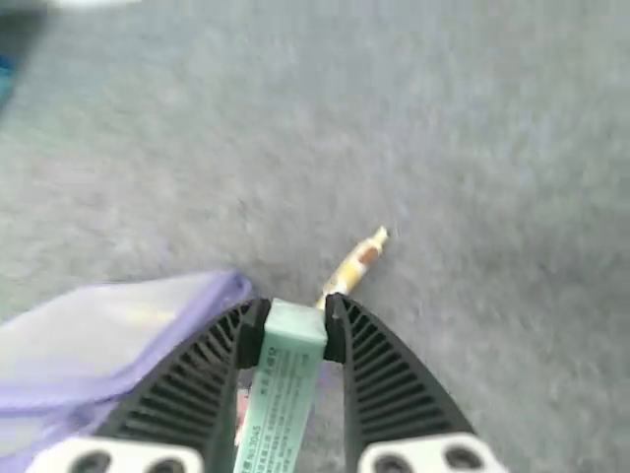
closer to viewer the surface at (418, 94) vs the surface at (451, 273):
the surface at (451, 273)
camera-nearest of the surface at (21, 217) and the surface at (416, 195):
the surface at (416, 195)
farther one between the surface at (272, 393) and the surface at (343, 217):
the surface at (343, 217)
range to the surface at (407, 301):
28.8 centimeters
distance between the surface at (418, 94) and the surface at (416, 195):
8.5 centimeters
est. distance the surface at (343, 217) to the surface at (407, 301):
7.5 centimeters
